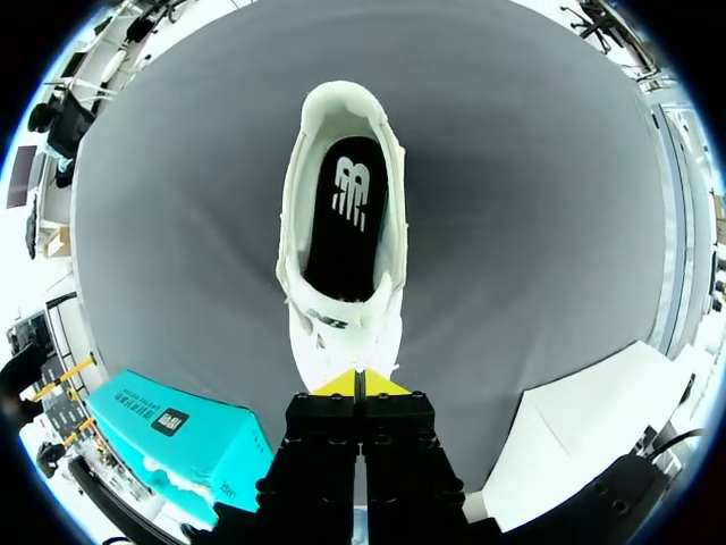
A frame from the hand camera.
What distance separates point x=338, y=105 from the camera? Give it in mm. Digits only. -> 116
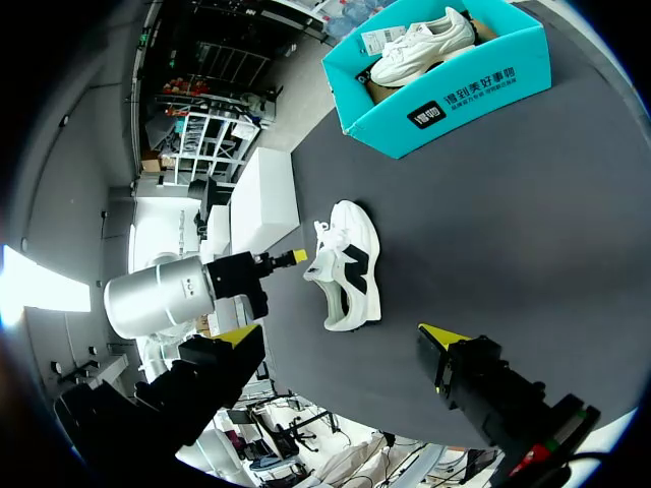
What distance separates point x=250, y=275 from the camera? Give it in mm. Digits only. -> 318
